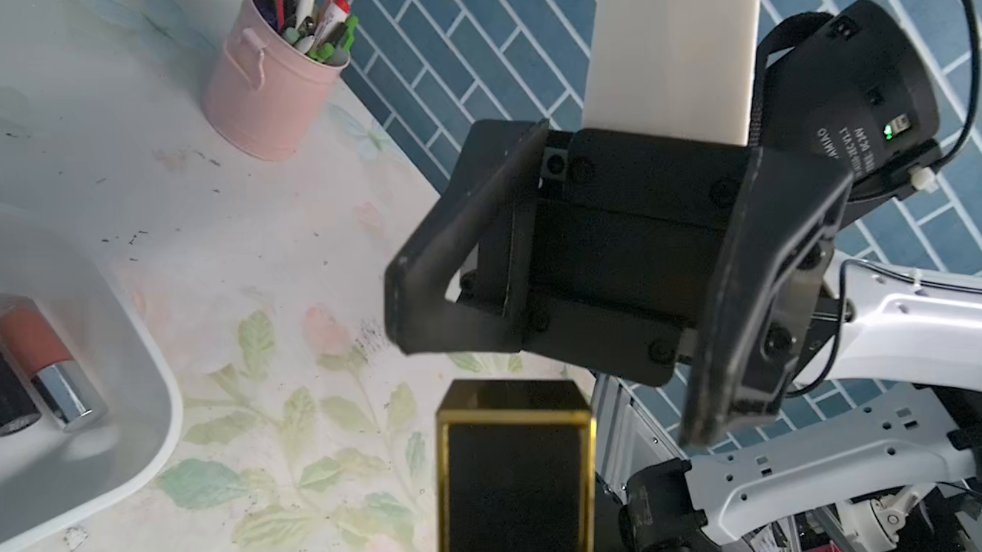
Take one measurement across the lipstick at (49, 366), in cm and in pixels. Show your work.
Real size ≈ 8.4 cm
Endpoints: (1, 300), (90, 422)
Size in the image = sqrt((90 - 1)^2 + (422 - 300)^2) = 151 px
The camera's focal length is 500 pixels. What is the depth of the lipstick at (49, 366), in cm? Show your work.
Distance from the camera = focal length * real size / size in the image = 500 * 8.4 / 151 = 27.8 cm
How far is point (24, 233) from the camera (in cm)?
28.0
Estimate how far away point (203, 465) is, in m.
0.32
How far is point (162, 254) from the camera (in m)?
0.37
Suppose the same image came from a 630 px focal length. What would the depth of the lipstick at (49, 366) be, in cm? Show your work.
Distance from the camera = focal length * real size / size in the image = 630 * 8.4 / 151 = 35.0 cm
